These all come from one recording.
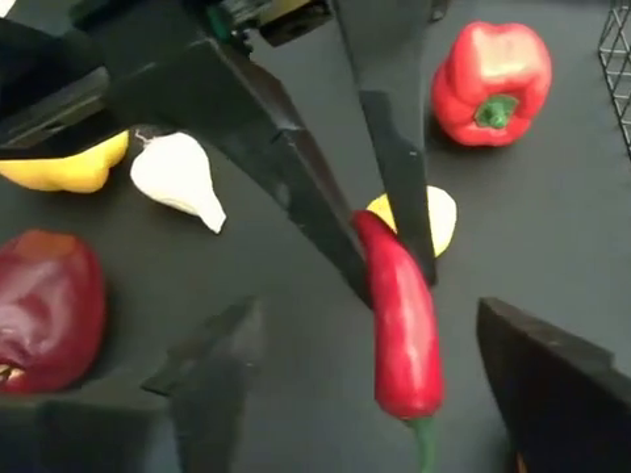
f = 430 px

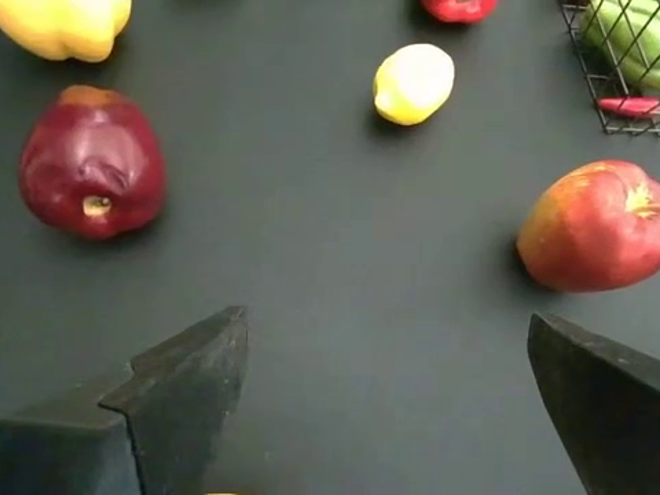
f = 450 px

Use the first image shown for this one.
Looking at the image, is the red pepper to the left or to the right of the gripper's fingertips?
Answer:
Right.
